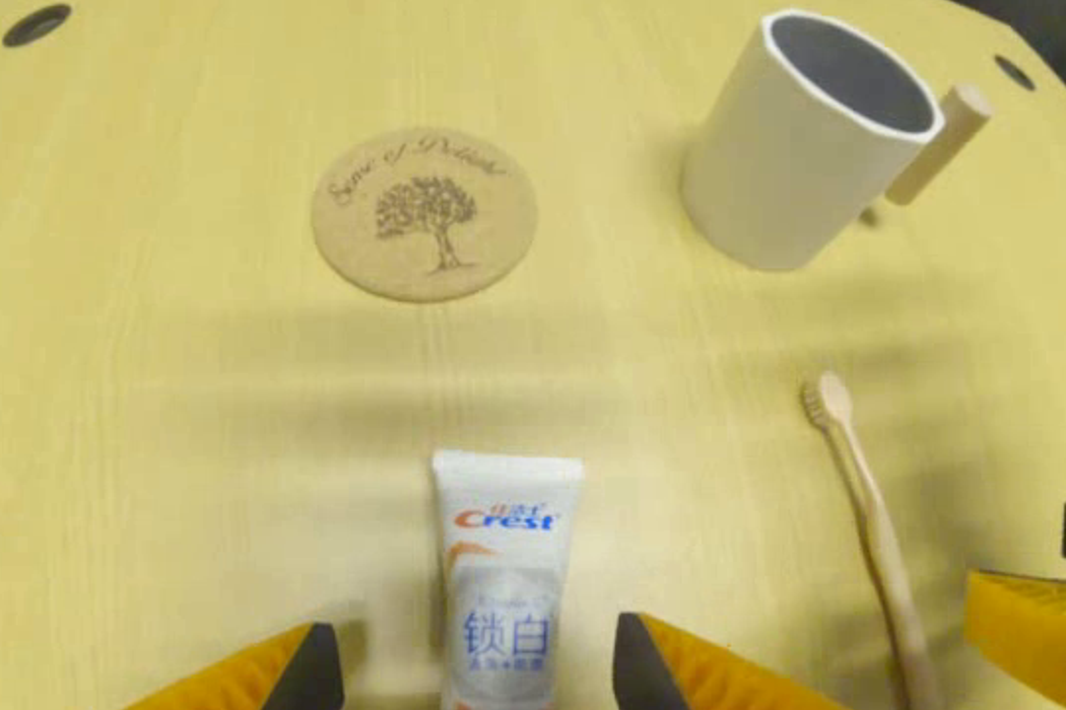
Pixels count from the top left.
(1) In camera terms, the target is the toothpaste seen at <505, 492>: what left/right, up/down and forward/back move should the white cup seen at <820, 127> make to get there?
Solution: left 12.4 centimetres, then down 15.4 centimetres, then forward 1.0 centimetres
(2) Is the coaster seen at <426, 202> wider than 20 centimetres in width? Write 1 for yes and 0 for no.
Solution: 0
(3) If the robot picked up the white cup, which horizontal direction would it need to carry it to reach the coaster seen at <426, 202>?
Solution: left
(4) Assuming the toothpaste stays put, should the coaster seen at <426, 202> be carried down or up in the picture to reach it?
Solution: down
